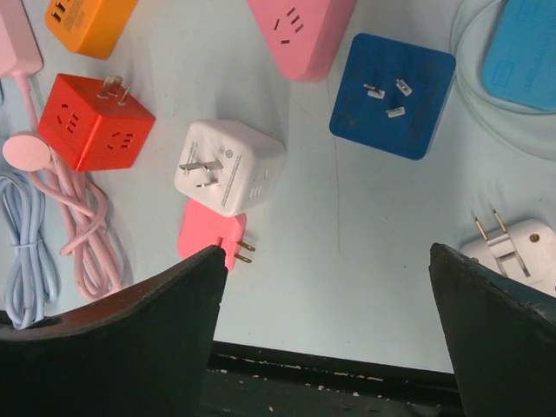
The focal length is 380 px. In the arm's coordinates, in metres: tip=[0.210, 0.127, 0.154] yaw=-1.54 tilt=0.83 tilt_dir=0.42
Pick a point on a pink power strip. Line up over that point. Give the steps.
Pink power strip: at (302, 25)
Where the gripper would land: (400, 209)
Offset right in the picture ≈ -0.060 m
Offset up in the picture ≈ 0.126 m
Picture right, in the arm's axes = (cos(yaw), sin(yaw)) = (cos(-1.54), sin(-1.54)) = (0.031, -1.000)
Picture up, in the arm's axes = (-sin(yaw), cos(yaw)) = (1.000, 0.031)
Move = offset right × picture right + offset up × picture up = -0.060 × (0.031, -1.000) + 0.126 × (1.000, 0.031) = (0.124, 0.064) m
Target = tip + move = (0.210, 0.127) + (0.124, 0.064) = (0.334, 0.191) m
Distance to move = √(0.124² + 0.064²) = 0.140 m
Lined up before the move (within 0.02 m)? 0.140 ≥ 0.02, so no
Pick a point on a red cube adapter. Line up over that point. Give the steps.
Red cube adapter: at (95, 125)
Where the gripper would land: (400, 209)
Offset right in the picture ≈ -0.232 m
Offset up in the picture ≈ 0.064 m
Picture right, in the arm's axes = (cos(yaw), sin(yaw)) = (cos(-1.54), sin(-1.54)) = (0.031, -1.000)
Picture up, in the arm's axes = (-sin(yaw), cos(yaw)) = (1.000, 0.031)
Move = offset right × picture right + offset up × picture up = -0.232 × (0.031, -1.000) + 0.064 × (1.000, 0.031) = (0.057, 0.234) m
Target = tip + move = (0.210, 0.127) + (0.057, 0.234) = (0.267, 0.361) m
Distance to move = √(0.057² + 0.234²) = 0.241 m
Lined up before the move (within 0.02 m)? 0.241 ≥ 0.02, so no
